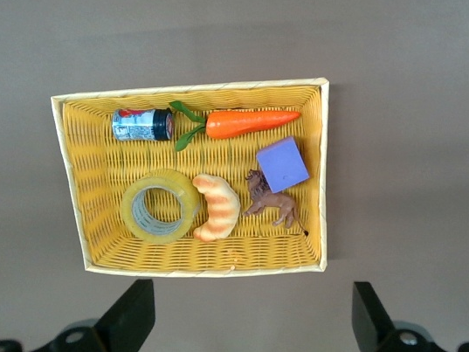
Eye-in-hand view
Does the tape located at (155, 231) fit in 16 centimetres of space side to side? Return a boolean. Answer: true
Compared to 30 centimetres, is the basket located at (103, 165) wider? Return a boolean. Answer: true
Estimate the camera's range to the tape located at (155, 231). No need to be exact. Write numbers in words. Answer: fifty-four centimetres
Compute the depth of the basket located at (103, 165) in camera coordinates. No need to be exact. Write numbers in words. Answer: fifty-five centimetres
